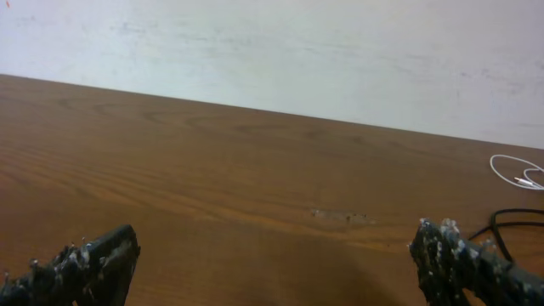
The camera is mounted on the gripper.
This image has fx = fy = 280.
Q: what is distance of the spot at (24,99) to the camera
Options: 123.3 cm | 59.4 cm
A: 59.4 cm
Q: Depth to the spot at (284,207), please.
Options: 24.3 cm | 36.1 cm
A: 36.1 cm
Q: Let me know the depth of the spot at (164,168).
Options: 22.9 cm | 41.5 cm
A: 41.5 cm
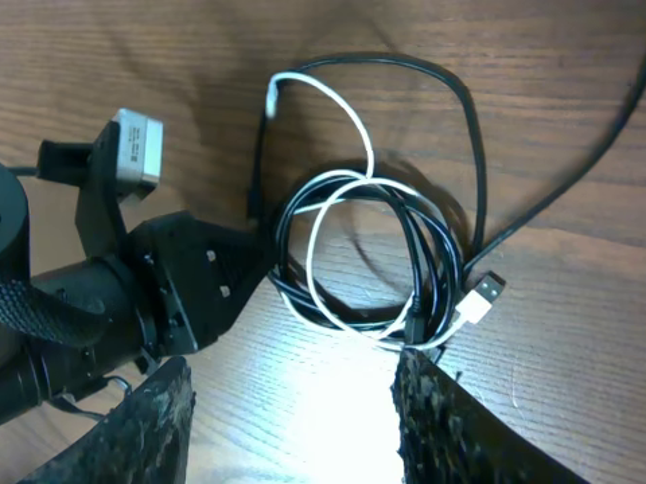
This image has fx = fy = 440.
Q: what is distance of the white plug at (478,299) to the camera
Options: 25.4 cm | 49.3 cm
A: 25.4 cm
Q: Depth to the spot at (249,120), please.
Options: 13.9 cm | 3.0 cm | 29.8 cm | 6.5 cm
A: 29.8 cm
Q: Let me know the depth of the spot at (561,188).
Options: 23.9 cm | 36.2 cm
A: 23.9 cm
